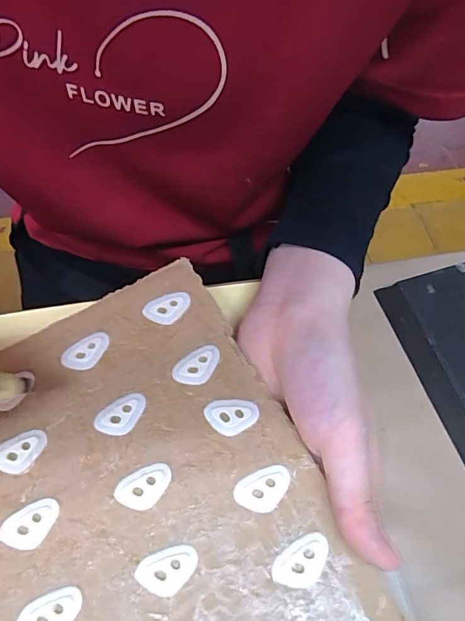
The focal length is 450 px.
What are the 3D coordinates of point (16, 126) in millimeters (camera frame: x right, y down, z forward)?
(-129, -111, 268)

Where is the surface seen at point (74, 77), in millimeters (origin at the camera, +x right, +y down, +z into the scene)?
(-87, -128, 244)

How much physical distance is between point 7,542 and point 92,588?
0.143 ft

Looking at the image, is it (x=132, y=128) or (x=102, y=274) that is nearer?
(x=132, y=128)

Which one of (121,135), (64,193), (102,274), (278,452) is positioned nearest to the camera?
(278,452)

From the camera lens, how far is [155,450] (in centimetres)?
22.1

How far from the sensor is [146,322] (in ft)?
0.813

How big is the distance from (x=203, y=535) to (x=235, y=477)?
0.028m

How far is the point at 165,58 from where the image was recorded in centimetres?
22.5

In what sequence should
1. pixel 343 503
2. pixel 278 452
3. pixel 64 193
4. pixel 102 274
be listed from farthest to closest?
pixel 102 274 → pixel 64 193 → pixel 278 452 → pixel 343 503

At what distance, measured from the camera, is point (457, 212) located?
3.995ft

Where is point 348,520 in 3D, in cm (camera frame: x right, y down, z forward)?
(4.8, 8.6, 19.1)

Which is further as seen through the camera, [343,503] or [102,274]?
[102,274]

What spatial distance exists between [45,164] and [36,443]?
173 mm

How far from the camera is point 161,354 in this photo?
24.0 centimetres

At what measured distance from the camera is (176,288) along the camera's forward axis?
0.255 m

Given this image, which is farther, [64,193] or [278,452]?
[64,193]

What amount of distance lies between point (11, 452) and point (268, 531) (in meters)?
0.127

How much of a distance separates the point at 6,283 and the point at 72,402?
1008 mm

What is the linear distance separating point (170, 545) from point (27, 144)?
0.240 metres

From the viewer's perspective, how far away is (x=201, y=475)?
215mm

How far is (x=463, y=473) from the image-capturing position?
0.811 feet

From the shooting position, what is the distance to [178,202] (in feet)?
1.053
